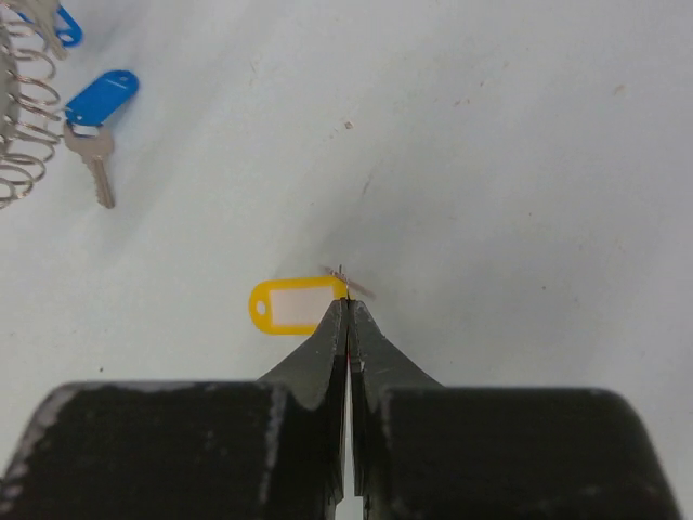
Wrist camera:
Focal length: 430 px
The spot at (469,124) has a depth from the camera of 213mm.
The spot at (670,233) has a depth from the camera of 187mm.
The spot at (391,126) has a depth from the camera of 220mm.
